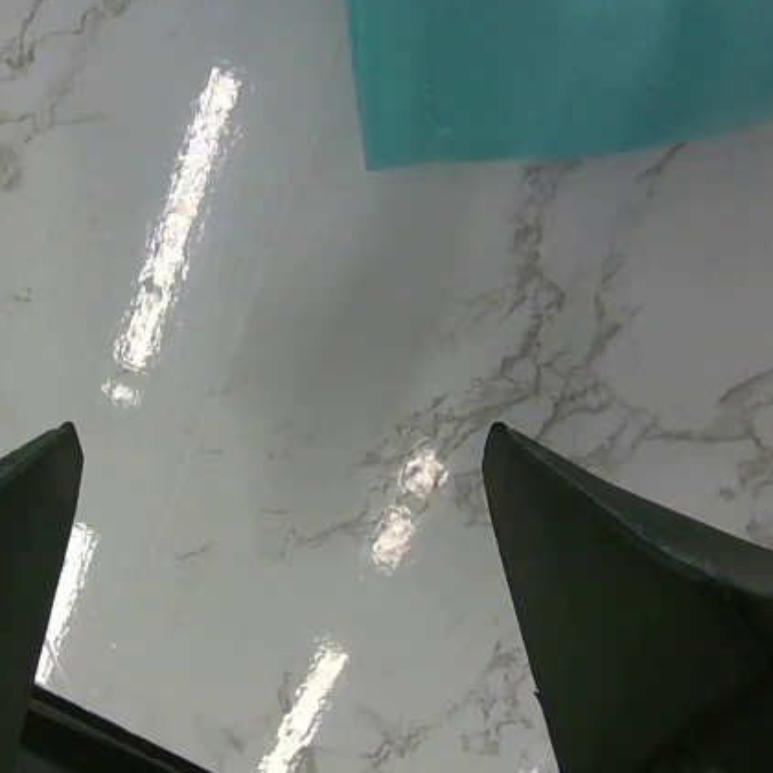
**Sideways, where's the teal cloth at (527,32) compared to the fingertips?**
Right: 5.9 centimeters.

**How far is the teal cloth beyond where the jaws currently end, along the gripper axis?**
8.4 centimeters.

